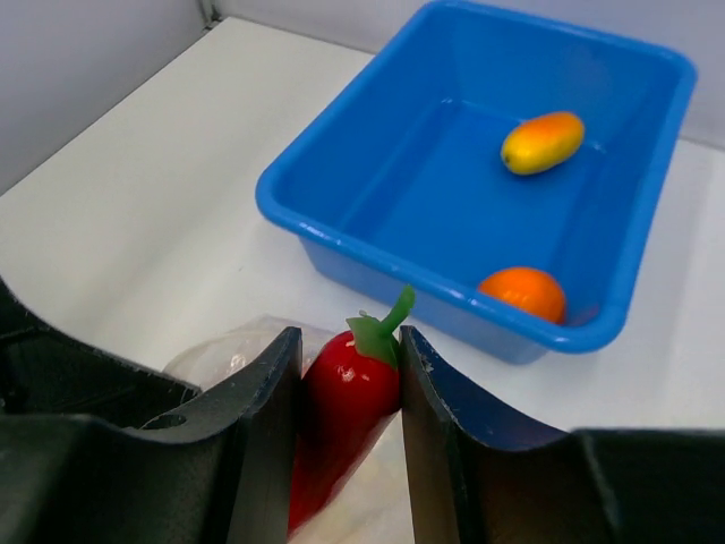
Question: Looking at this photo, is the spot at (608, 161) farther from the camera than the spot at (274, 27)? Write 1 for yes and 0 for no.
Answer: 0

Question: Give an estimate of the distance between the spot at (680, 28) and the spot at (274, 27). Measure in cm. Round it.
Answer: Between the spot at (680, 28) and the spot at (274, 27), the distance is 60 cm.

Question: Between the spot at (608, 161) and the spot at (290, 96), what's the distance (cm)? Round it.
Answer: As the crow flies, the spot at (608, 161) to the spot at (290, 96) is 44 cm.

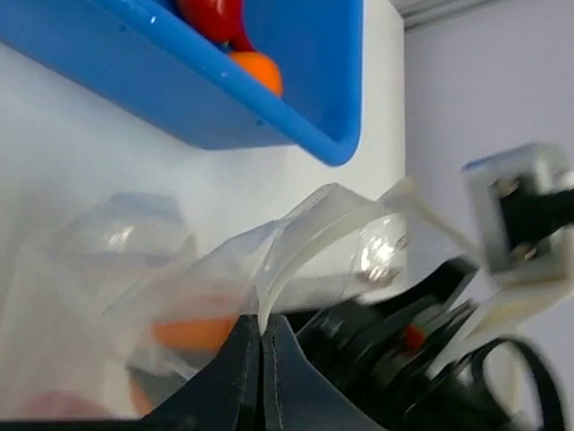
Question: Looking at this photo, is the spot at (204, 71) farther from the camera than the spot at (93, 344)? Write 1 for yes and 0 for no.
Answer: 0

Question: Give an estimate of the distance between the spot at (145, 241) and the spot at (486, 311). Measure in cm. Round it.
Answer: Between the spot at (145, 241) and the spot at (486, 311), the distance is 27 cm.

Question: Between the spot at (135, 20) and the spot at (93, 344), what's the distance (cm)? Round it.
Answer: As the crow flies, the spot at (135, 20) to the spot at (93, 344) is 20 cm.

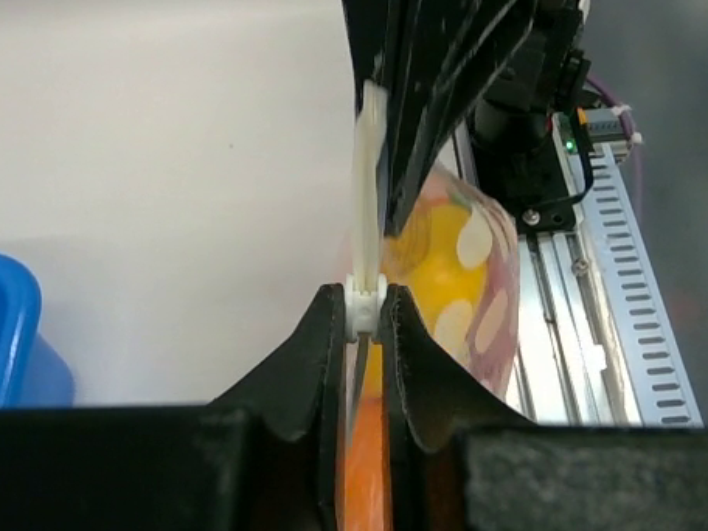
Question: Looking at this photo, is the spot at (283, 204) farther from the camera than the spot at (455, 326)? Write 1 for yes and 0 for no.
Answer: 1

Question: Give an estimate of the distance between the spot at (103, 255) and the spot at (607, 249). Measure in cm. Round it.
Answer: Between the spot at (103, 255) and the spot at (607, 249), the distance is 40 cm.

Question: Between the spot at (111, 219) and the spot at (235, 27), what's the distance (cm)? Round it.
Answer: As the crow flies, the spot at (111, 219) to the spot at (235, 27) is 24 cm.

